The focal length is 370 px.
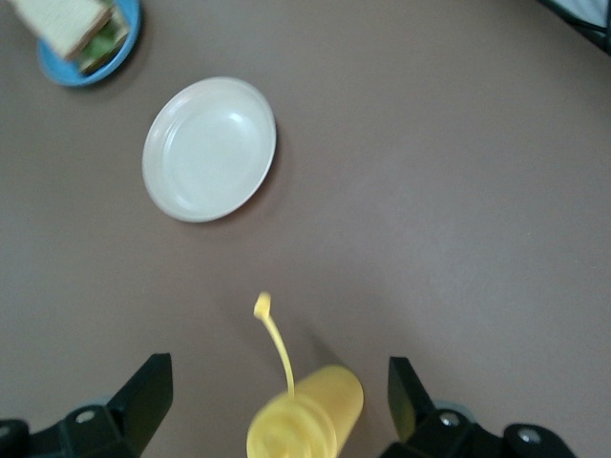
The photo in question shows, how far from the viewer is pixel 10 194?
0.616 metres

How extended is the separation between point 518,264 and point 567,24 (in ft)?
0.906

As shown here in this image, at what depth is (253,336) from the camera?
17.65 inches

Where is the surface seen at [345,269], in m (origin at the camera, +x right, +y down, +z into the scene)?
(0.043, 0.045, 0.431)

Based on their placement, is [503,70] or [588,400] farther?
[503,70]

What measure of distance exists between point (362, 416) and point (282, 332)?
127 mm

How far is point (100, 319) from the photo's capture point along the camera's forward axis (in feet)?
1.701

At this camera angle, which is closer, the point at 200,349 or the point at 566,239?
the point at 566,239

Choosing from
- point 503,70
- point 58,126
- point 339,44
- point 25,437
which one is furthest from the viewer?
point 58,126

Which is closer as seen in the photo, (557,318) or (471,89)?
(557,318)

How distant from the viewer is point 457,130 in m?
0.423

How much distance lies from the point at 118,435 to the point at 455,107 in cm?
44.7

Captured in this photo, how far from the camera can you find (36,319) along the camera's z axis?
55.2 centimetres

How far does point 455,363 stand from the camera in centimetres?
38.0

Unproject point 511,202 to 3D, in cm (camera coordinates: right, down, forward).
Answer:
(21.8, -3.0, 39.3)

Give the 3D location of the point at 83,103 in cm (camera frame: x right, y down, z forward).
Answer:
(-37.0, -20.9, 60.3)

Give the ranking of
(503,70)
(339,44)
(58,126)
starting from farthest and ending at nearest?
(58,126)
(339,44)
(503,70)

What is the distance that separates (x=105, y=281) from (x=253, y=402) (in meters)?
0.277

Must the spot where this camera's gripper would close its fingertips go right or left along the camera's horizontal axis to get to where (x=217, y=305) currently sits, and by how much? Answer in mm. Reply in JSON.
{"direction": "left", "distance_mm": 104}

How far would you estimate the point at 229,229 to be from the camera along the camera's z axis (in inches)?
19.01

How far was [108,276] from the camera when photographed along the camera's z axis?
1.729 ft

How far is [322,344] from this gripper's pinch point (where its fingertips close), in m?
0.270

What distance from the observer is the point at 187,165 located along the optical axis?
1.682 feet

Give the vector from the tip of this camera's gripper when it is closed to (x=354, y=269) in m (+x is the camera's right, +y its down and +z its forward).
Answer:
(0.065, -0.015, 0.264)

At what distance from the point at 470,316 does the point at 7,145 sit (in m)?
0.777

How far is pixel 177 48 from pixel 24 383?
0.550 m

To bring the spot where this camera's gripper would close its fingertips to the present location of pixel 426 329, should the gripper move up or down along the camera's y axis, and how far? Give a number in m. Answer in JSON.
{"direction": "down", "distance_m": 0.047}
